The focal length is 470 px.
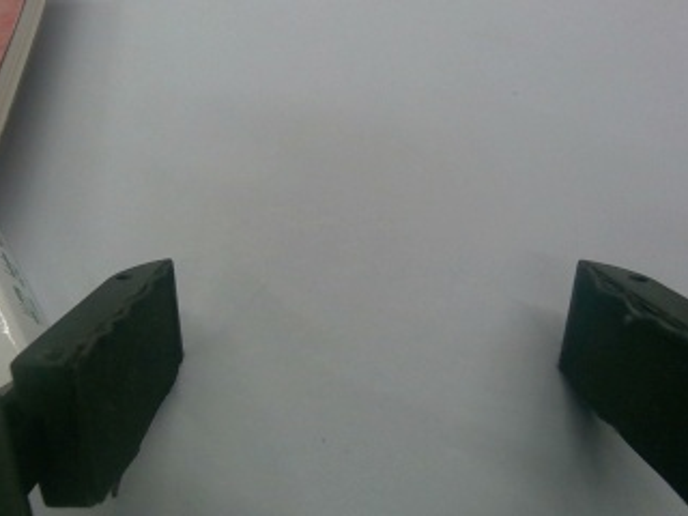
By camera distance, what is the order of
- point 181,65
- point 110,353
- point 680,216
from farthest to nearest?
point 181,65, point 680,216, point 110,353

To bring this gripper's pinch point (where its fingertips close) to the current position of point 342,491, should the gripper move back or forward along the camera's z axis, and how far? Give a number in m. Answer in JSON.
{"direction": "back", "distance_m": 0.023}

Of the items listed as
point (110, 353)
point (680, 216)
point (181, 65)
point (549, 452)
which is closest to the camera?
point (110, 353)

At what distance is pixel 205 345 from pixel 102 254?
0.036 m

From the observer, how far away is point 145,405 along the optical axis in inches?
2.90

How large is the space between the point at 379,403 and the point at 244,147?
77 millimetres

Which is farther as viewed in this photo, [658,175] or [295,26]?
[295,26]

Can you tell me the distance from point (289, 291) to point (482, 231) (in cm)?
5.0

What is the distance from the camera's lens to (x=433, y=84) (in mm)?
141

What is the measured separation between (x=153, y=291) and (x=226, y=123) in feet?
0.228

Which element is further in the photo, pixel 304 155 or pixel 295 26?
pixel 295 26

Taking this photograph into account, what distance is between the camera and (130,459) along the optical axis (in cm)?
6.8

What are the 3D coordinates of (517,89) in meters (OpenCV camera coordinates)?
(0.052, -0.051, 0.142)

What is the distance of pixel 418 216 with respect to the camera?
120mm

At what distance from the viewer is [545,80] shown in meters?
0.143

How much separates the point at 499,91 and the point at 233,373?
11.0cm

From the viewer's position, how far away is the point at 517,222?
12.0 centimetres

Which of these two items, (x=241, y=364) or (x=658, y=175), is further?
(x=658, y=175)

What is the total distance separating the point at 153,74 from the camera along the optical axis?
14.1 cm

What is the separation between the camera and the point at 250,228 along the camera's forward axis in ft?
0.382

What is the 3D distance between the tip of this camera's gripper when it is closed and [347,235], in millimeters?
13

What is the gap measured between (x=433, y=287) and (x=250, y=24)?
10.7 centimetres

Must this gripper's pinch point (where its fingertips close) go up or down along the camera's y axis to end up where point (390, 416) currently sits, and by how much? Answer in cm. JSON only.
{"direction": "down", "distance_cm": 2.6}

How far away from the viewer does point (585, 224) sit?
4.71 inches

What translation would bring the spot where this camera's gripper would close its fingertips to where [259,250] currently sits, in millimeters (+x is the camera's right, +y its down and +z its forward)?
(-26, -8, 1)

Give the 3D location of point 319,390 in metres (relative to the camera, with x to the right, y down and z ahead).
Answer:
(-0.005, 0.028, 0.098)

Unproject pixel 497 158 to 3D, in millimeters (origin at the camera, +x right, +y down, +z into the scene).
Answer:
(42, -27, 129)
